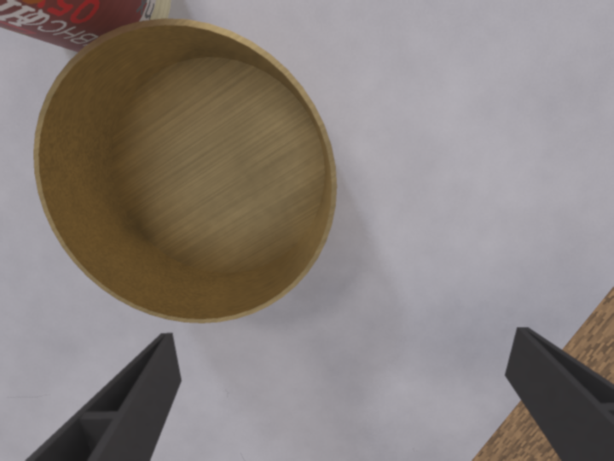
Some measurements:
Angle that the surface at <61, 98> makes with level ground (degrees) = 89 degrees
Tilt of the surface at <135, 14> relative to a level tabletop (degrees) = 90 degrees
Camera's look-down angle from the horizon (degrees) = 74 degrees
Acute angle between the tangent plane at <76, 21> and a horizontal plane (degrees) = 90 degrees
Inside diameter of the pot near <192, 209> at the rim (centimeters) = 11.4 cm
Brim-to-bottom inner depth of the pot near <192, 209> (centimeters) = 4.7 cm
